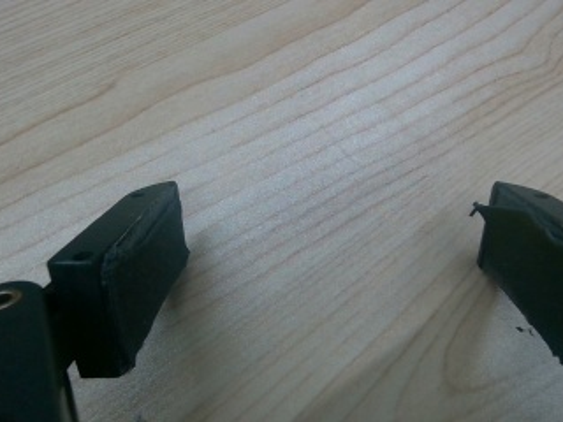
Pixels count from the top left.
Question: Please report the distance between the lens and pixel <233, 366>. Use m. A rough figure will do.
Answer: 0.09 metres

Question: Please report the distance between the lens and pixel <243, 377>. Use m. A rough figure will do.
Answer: 0.09 metres

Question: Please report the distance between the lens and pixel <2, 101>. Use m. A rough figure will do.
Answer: 0.13 metres

